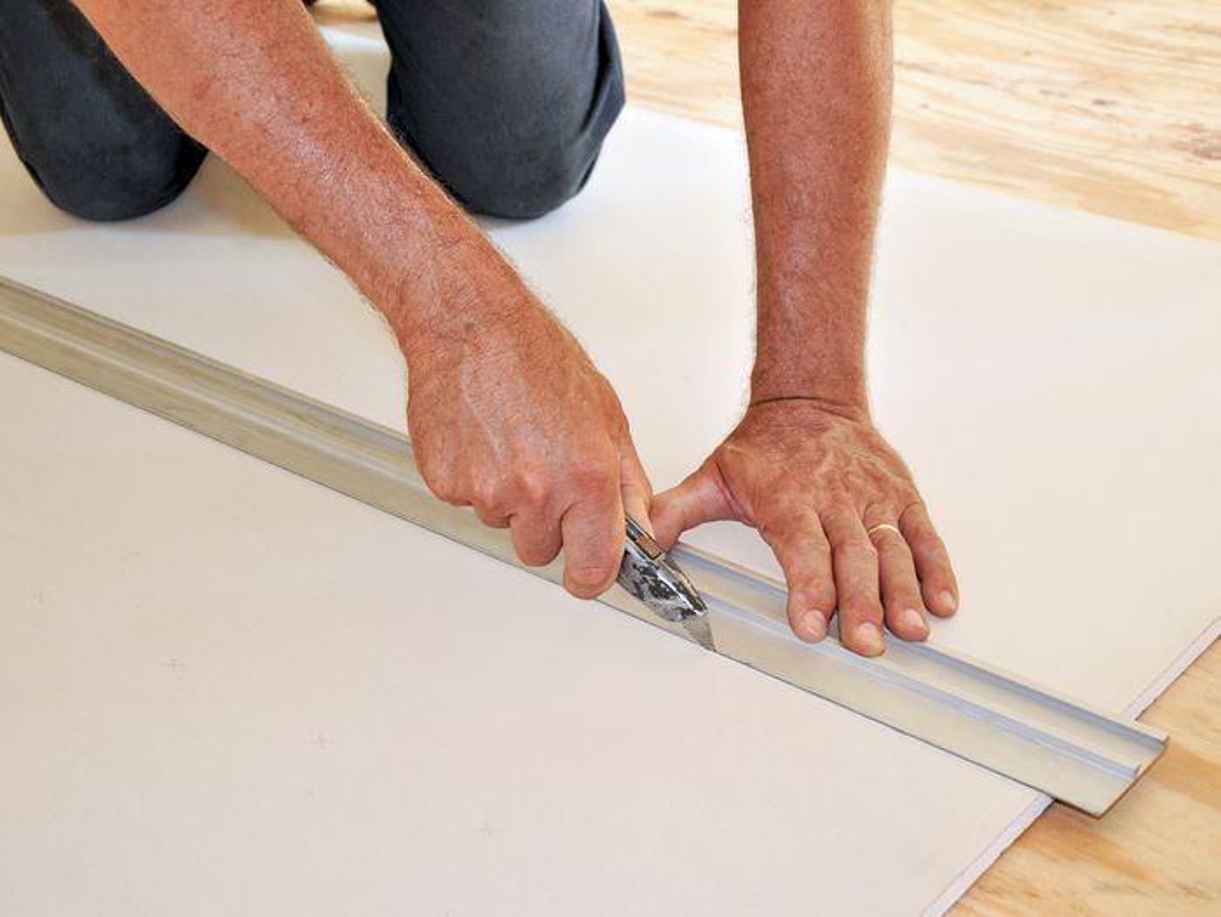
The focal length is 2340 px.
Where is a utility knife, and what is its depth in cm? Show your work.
Location: (663, 584)
Endpoints: (627, 518), (714, 649)
Span in the image = sqrt((714 - 627)^2 + (649 - 518)^2) = 157 px
Physical span: about 8.3 cm
Distance = focal length * physical span / span in the image = 2340 * 8.3 / 157 = 123.7 cm
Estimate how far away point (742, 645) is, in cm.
127.8
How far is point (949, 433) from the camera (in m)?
1.48
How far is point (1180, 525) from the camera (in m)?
1.38
